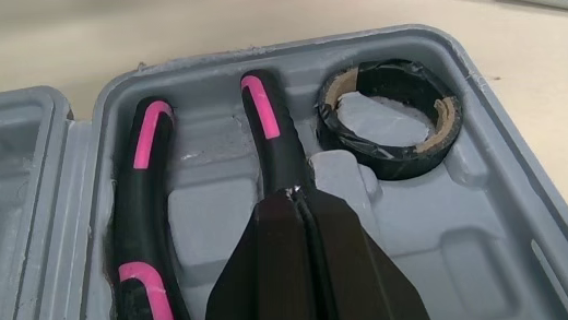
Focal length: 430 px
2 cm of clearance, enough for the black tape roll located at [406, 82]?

No.

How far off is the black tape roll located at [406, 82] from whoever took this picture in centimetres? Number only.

14.6

